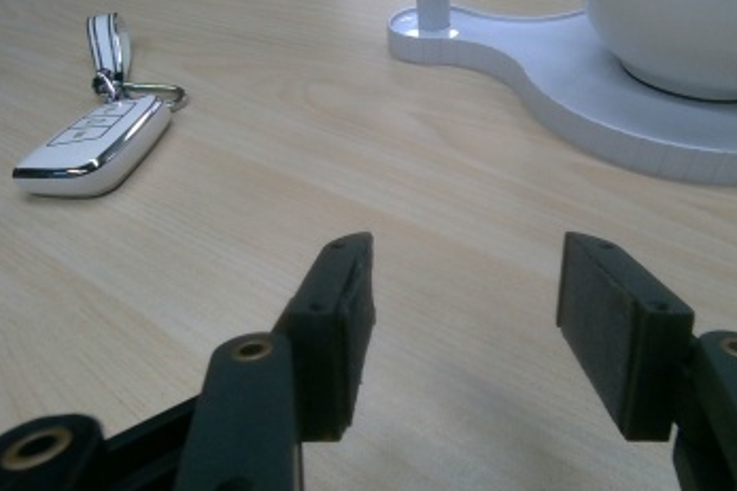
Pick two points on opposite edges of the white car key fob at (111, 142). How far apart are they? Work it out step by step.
Physical size ≈ 6.8 cm
Edges: (38, 194), (165, 105)
Size in pixels = √((165 - 38)² + (194 - 105)²) = 155 px
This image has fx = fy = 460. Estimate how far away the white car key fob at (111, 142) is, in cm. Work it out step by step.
Distance from the camera = focal length × physical size / size in pixels = 460 × 6.8 / 155 = 20.2 cm
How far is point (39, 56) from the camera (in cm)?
32.5
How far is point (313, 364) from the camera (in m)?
0.07
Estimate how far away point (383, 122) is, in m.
0.23
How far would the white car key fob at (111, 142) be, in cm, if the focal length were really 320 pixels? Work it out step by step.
Distance from the camera = focal length × physical size / size in pixels = 320 × 6.8 / 155 = 14.0 cm
